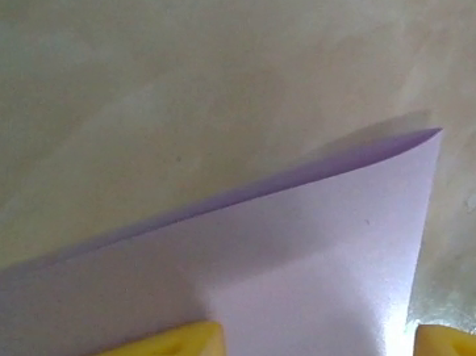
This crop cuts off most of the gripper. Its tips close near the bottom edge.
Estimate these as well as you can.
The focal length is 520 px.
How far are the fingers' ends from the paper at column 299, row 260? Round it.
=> approximately 0.02 metres
